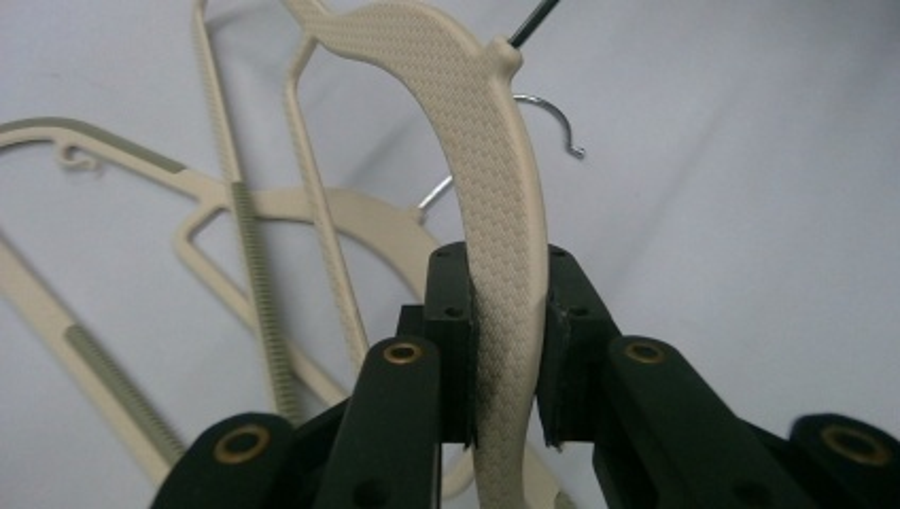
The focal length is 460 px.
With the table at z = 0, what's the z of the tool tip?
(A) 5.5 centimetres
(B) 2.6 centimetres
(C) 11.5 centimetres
A
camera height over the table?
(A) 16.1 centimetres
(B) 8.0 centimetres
A
